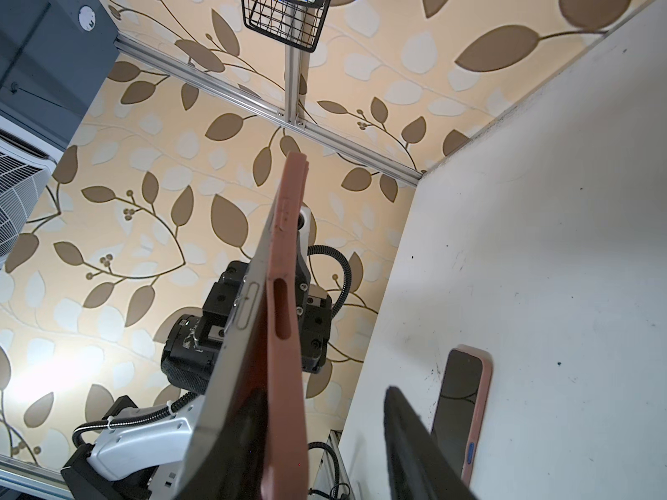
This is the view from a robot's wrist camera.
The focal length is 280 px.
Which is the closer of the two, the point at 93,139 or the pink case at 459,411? the pink case at 459,411
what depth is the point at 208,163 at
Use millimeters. 795 millimeters
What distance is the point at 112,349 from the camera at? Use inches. 27.7 inches
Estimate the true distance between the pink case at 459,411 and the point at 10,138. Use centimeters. 261.7 centimeters
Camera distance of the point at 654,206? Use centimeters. 24.0 centimeters
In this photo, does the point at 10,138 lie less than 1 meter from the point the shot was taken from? no
